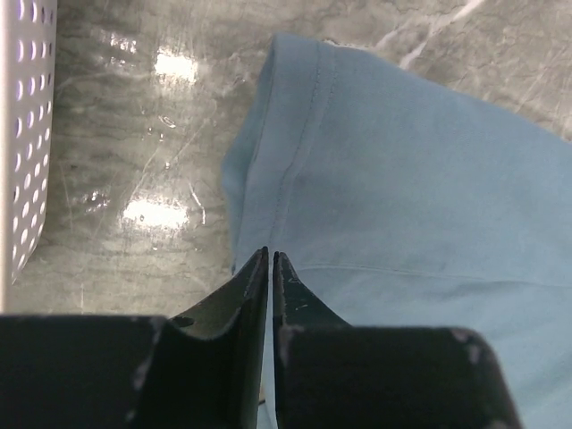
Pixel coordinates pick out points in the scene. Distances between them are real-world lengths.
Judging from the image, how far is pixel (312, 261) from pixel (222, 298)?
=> Somewhere around 11.6 cm.
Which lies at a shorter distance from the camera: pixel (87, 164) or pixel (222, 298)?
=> Pretty sure it's pixel (222, 298).
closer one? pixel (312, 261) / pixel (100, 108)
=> Pixel (100, 108) is closer to the camera.
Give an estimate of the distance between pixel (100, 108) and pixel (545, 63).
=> approx 22.8 cm
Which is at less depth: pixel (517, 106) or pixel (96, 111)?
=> It's pixel (96, 111).
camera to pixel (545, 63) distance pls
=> The depth is 18.5 cm.
